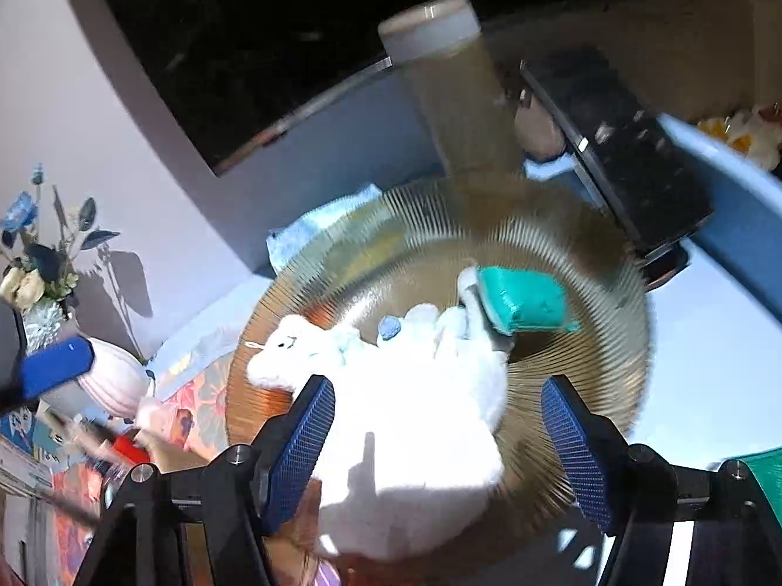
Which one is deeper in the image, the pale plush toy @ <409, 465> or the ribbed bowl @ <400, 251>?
the ribbed bowl
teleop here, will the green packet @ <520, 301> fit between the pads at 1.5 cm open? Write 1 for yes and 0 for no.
0
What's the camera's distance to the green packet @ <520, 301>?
19.6 cm
